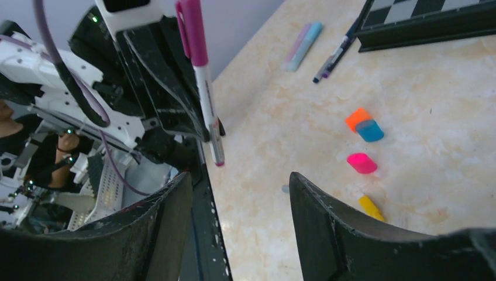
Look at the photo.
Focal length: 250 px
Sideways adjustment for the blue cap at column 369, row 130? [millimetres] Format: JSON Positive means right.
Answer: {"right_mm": 159}
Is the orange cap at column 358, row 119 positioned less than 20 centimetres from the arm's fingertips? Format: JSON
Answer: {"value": false}
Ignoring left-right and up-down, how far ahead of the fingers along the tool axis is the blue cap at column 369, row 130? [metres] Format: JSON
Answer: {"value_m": 0.137}
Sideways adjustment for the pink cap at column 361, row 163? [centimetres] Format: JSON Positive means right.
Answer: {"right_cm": 14.0}
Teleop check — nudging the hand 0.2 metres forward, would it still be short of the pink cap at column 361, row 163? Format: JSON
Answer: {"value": false}
